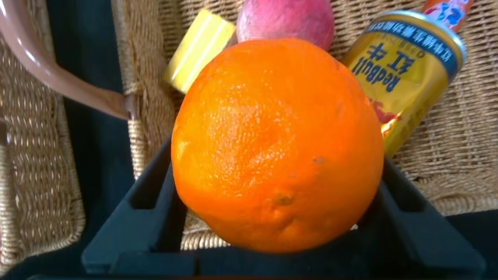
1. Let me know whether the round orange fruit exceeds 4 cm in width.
Yes
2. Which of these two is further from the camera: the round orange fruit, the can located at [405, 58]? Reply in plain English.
The can, I'd say.
